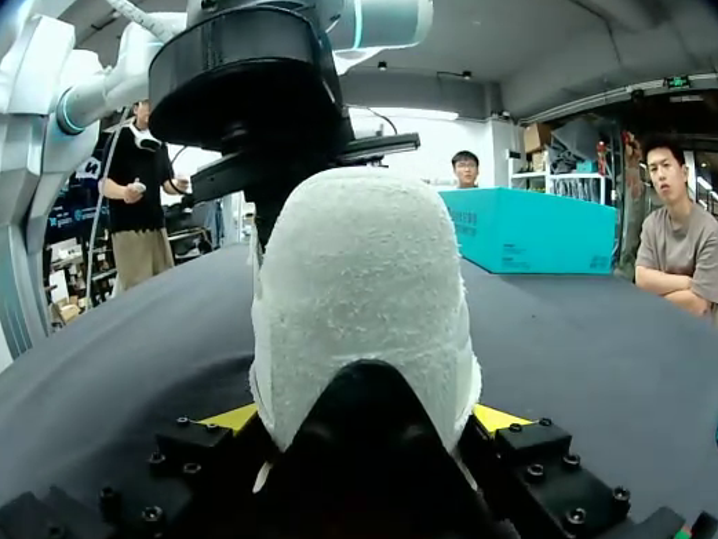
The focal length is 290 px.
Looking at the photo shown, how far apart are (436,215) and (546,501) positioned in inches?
3.05

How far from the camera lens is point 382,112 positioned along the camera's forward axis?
445.8 centimetres

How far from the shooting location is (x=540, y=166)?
3.682 metres

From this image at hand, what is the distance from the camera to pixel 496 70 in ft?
12.117

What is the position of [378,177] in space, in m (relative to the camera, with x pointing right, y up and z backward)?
(0.005, 0.024, -0.072)

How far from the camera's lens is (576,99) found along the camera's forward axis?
9.026ft

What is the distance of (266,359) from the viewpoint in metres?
0.077

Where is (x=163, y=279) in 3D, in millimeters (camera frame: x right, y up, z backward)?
(-393, -9, -488)

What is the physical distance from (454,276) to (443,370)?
0.085 feet

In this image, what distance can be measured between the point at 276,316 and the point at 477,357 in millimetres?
170

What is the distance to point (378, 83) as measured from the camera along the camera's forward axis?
13.970 feet

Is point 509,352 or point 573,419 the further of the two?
point 509,352

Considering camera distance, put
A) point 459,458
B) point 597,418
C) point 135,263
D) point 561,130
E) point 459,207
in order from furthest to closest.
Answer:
point 561,130
point 135,263
point 459,207
point 597,418
point 459,458

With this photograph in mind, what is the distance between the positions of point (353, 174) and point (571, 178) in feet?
13.049

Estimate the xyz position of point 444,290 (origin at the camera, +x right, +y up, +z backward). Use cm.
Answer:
(2.3, -0.5, -7.4)

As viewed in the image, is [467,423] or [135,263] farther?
[135,263]

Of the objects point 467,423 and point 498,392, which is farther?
point 498,392

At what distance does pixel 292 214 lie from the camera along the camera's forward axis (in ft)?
0.241

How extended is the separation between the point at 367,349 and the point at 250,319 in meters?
0.240

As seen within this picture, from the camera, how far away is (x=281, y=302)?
0.074 m

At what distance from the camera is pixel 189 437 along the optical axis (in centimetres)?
6.1

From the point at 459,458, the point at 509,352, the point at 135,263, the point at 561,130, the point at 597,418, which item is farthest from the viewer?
the point at 561,130

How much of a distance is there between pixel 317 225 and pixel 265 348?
37 millimetres
